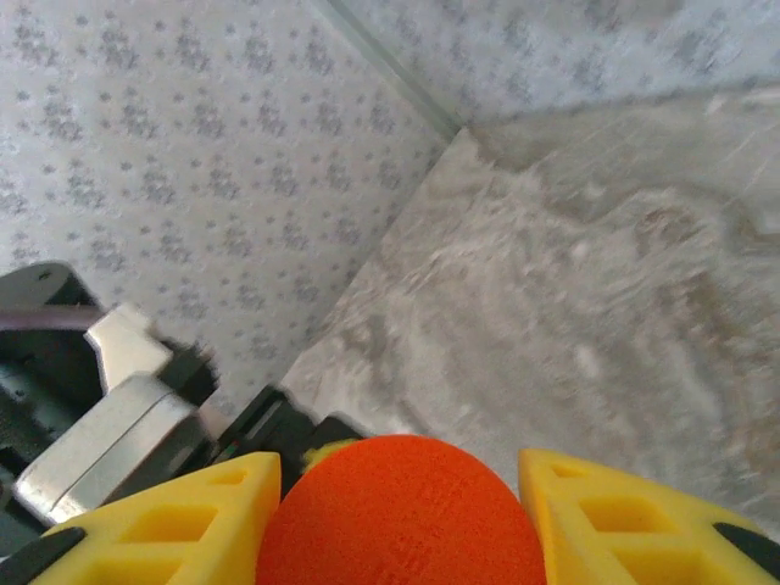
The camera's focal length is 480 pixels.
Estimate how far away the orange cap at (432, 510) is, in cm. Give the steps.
Actual size ≈ 4.4 cm
Edges: (278, 510), (523, 510)
Apparent size = 523 − 278 = 245 px
Depth = focal length × actual size ÷ apparent size = 480 × 4.4 ÷ 245 = 8.6 cm
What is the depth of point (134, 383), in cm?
14.1
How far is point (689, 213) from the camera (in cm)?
35.4
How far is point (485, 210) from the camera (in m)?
0.565
